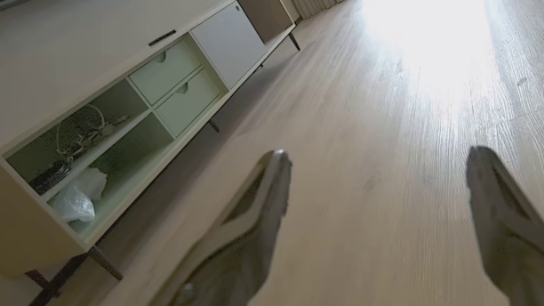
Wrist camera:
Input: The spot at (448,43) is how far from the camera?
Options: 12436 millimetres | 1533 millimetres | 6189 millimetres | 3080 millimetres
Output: 1533 millimetres
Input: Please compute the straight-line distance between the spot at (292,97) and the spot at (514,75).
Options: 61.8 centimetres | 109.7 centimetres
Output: 109.7 centimetres
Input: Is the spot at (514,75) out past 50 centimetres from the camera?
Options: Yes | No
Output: Yes
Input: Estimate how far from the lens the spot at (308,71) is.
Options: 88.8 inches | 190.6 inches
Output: 88.8 inches
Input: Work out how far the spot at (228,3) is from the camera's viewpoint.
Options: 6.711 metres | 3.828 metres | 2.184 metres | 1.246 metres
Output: 2.184 metres
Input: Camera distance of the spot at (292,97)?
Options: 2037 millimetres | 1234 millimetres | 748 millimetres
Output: 2037 millimetres
